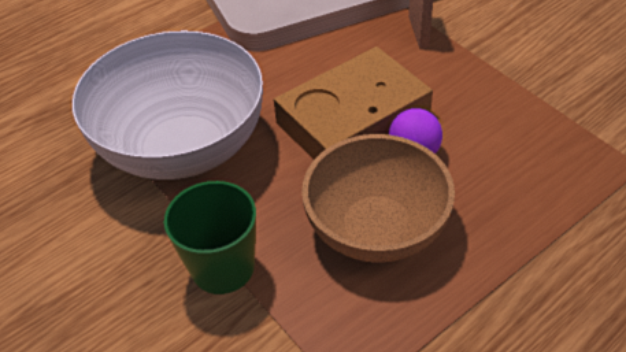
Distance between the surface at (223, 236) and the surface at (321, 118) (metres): 0.128
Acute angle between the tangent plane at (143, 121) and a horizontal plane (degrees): 36
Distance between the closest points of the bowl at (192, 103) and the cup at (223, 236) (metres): 0.029
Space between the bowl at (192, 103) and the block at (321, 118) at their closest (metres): 0.016
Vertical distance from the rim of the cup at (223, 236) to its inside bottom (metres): 0.058
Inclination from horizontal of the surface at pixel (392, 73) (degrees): 0
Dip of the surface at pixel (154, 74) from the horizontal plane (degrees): 57
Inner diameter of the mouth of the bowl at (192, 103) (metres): 0.141
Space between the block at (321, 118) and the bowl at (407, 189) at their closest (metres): 0.010
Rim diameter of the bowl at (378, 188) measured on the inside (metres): 0.101
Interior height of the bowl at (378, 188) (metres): 0.039
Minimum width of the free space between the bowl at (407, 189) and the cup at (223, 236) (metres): 0.036
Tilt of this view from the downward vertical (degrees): 42
